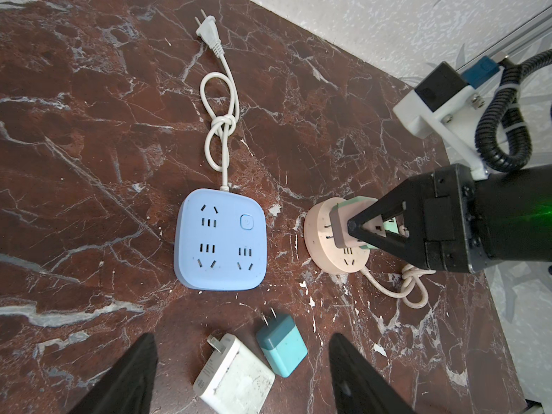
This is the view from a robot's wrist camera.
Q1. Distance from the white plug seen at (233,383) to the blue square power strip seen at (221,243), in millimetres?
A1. approx. 120 mm

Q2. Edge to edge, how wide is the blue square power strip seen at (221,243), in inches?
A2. approx. 3.9 in

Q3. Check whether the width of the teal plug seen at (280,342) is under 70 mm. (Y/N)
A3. Y

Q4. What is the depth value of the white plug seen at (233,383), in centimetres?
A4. approx. 21.6 cm

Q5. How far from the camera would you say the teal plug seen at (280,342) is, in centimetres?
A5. approx. 25.2 cm

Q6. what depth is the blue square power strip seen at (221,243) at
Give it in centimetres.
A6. approx. 24.9 cm

